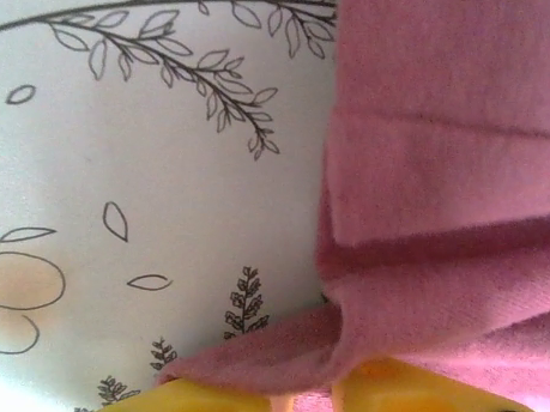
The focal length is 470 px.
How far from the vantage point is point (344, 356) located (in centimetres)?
8.0

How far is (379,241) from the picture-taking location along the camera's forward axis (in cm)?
8.3

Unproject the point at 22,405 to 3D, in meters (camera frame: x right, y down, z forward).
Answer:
(-0.045, 0.035, 0.085)

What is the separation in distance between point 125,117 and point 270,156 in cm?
2.2

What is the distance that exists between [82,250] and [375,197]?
48mm

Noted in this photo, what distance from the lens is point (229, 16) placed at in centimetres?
6.3

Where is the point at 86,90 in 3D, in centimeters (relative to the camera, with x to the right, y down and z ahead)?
(-2.6, -1.6, 6.4)

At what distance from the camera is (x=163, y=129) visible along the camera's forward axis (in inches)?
2.69

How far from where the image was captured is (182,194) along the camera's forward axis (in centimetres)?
7.3

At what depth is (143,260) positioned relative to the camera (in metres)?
0.077

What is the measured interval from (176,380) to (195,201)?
0.096ft

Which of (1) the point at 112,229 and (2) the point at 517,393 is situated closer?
(1) the point at 112,229

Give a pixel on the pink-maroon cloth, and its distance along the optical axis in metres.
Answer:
(509, 86), 0.074 metres

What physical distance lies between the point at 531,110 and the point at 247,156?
0.048 m

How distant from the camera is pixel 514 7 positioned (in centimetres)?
6.9

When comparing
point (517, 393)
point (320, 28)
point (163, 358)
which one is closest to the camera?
point (320, 28)

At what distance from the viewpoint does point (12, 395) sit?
0.084m

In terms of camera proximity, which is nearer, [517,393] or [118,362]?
[118,362]
